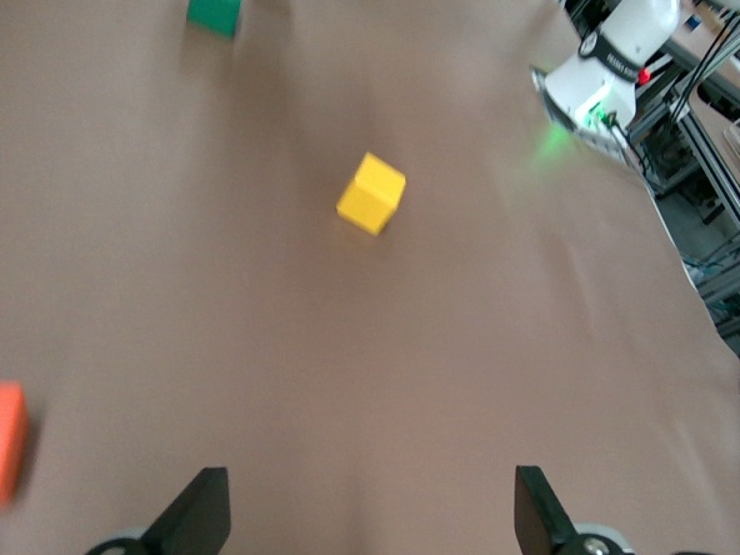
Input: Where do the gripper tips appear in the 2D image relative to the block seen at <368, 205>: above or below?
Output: The gripper tips appear below the block seen at <368, 205> in the 2D image.
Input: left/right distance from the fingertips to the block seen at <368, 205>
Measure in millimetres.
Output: From here, 26 mm to the left.
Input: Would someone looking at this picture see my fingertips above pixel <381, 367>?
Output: No.
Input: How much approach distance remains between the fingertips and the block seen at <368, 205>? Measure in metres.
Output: Roughly 0.334 m.
